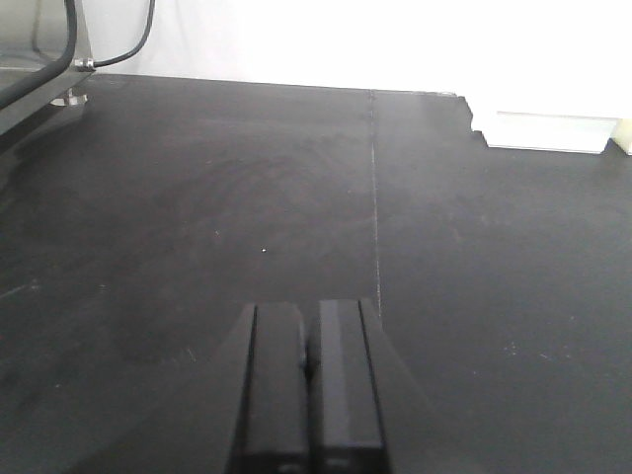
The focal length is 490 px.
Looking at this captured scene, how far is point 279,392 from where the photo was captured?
8.2 centimetres

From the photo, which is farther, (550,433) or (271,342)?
(550,433)

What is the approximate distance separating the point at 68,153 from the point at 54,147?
25mm

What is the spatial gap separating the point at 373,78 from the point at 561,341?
20.98 inches

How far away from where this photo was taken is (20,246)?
39.6 cm

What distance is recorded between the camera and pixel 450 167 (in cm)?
53.6

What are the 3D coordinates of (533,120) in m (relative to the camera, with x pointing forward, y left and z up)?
(0.554, -0.257, 0.108)

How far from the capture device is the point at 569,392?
289mm

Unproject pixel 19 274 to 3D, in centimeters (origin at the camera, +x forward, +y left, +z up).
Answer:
(36.7, 21.4, -4.3)

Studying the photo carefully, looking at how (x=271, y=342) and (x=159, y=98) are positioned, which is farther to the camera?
(x=159, y=98)

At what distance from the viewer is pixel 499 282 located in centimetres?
37.2

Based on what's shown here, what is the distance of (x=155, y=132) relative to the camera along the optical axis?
1.957 ft

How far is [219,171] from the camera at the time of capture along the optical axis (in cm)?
51.6

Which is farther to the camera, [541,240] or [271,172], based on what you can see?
[271,172]

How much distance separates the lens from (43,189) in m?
0.47

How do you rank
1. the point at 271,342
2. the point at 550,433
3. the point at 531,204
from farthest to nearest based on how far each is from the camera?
the point at 531,204, the point at 550,433, the point at 271,342

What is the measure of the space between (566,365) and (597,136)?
357 mm

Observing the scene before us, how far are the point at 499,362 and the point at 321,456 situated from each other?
26.9cm

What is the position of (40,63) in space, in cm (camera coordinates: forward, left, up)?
(65.3, 35.3, 20.4)

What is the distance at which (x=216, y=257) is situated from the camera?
389 millimetres

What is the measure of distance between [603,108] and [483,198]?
0.18 meters

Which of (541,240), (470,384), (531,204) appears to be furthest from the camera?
(531,204)

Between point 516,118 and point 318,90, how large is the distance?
30.7 cm
